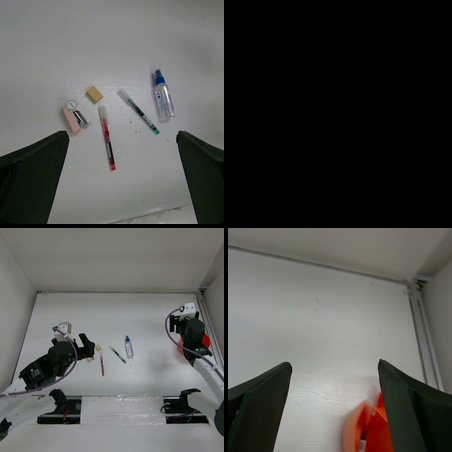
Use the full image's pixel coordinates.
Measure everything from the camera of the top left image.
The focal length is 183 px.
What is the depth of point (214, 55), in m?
0.599
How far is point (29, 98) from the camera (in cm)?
35.6
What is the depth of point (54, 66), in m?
0.389
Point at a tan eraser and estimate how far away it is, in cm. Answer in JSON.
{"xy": [93, 93], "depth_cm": 39.8}
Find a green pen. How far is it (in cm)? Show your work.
Pixel: (140, 112)
Opposite edges: (119, 90), (159, 132)
Apparent size = √((159 - 119)² + (132 - 90)²) = 58 px
Actual size ≈ 14.1 cm
Depth = focal length · actual size / apparent size = 183 · 14.1 / 58 = 44.5 cm
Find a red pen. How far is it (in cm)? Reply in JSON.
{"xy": [106, 143], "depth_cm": 39.3}
